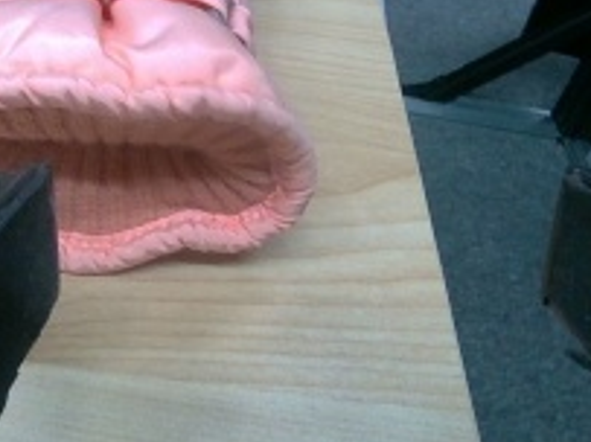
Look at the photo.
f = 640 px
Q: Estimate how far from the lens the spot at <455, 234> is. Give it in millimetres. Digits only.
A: 1079
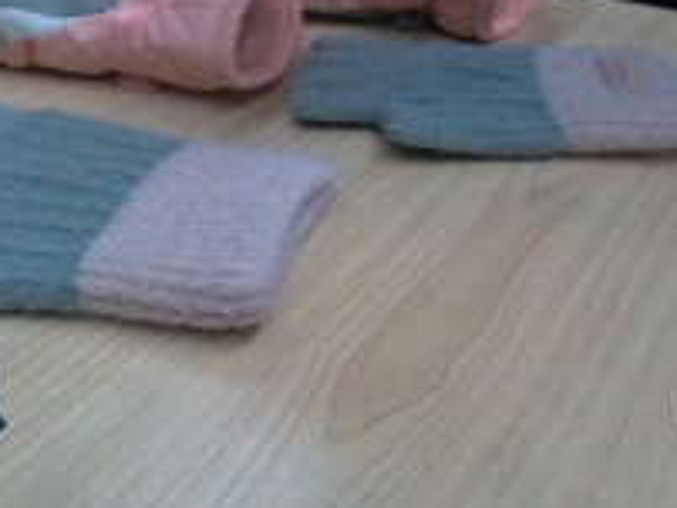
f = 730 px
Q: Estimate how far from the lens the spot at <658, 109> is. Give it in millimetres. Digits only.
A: 279
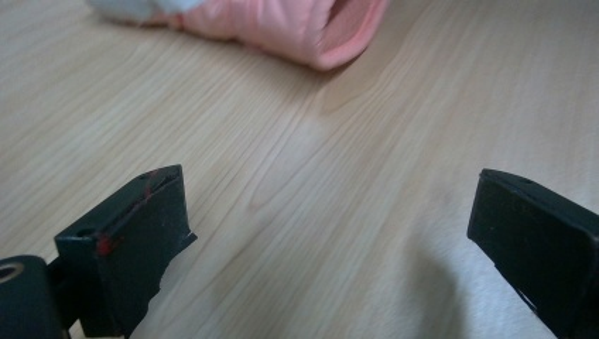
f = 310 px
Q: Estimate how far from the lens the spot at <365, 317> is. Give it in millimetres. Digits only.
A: 99
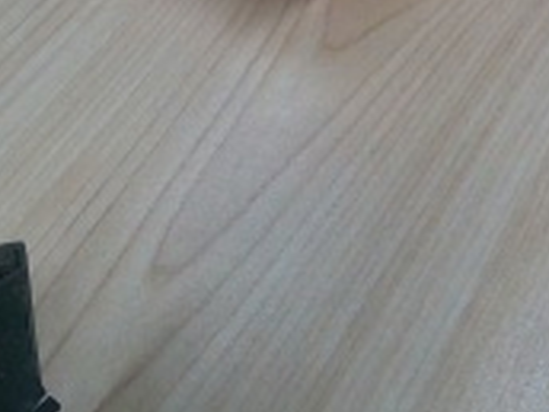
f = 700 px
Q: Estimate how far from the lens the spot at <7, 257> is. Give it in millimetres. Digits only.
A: 88
